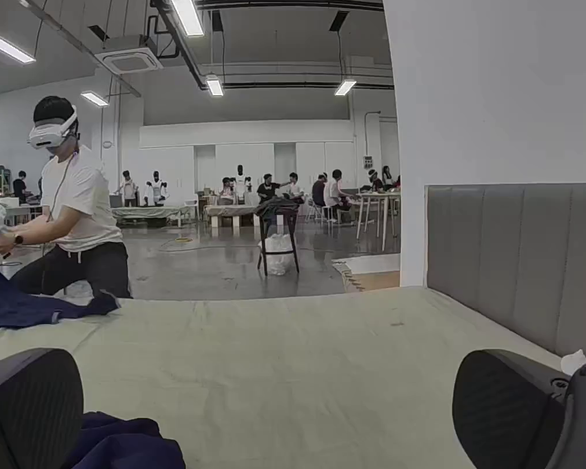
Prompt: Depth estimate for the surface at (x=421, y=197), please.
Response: Approx. 57 in.

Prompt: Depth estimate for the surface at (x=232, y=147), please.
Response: Approx. 319 in.

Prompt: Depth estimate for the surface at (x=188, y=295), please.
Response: Approx. 109 in.

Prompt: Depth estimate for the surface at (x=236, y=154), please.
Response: Approx. 320 in.

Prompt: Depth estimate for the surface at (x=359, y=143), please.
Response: Approx. 337 in.

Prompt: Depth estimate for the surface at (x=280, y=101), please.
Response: Approx. 328 in.

